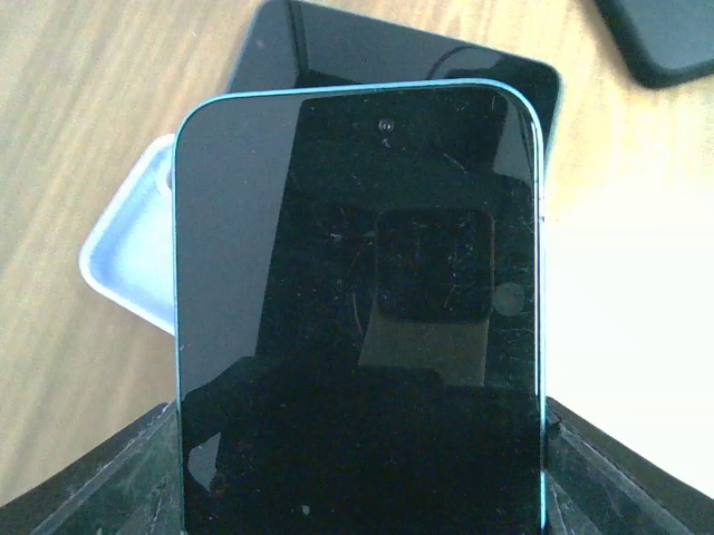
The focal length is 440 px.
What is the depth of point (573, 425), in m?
0.071
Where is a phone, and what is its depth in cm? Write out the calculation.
Location: (358, 236)
Endpoints: (177, 308), (541, 305)
Span in the image = √((541 - 177)² + (308 - 305)²) = 364 px
True span ≈ 6.6 cm
Distance = focal length × true span / span in the image = 440 × 6.6 / 364 = 8.0 cm
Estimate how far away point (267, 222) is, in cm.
8.0
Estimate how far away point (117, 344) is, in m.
0.184
